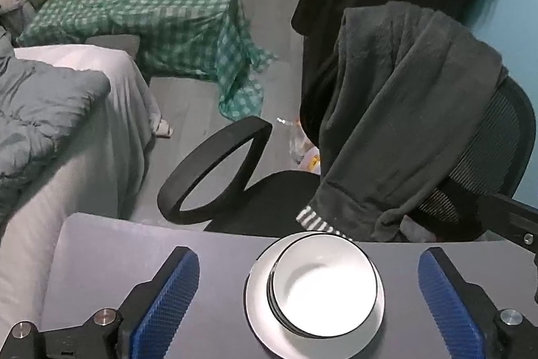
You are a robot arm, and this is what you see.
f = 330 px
Prompt: Please identify which of the dark garment @ (416, 82) and the white plate @ (296, 348) is nearest the camera.
Response: The white plate

Prompt: 0.4m wide hole, the dark garment @ (416, 82) pass or not
Response: Yes

